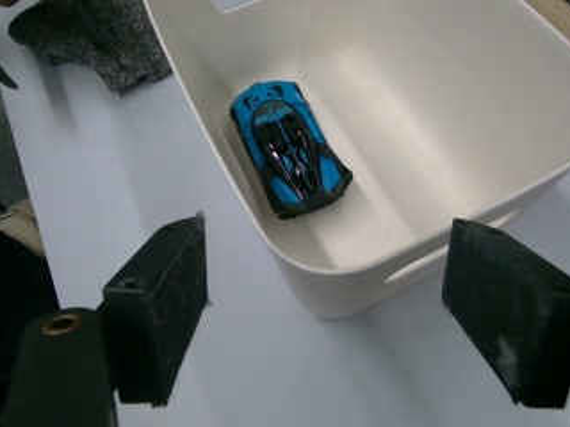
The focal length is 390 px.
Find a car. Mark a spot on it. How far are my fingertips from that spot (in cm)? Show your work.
Where the fingertips would meet: at (318, 236), depth ~ 11.2 cm
Car: at (291, 146), depth ~ 31.3 cm
Ahead = object depth - fingertip depth = 31.3 - 11.2 = 20.1 cm
Right of the fingertips ~ -0.6 cm
Down from the fingertips ~ -6.0 cm
Distance = sqrt(ahead**2 + right**2 + down**2) = sqrt(20.1**2 + (-0.6)**2 + (-6.0)**2) = 21.0 cm
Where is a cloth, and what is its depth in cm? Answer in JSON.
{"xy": [79, 40], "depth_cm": 38.7}
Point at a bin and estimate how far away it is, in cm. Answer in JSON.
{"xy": [537, 134], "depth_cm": 25.3}
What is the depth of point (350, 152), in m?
0.357
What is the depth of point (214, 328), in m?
0.300
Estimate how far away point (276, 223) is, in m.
0.333
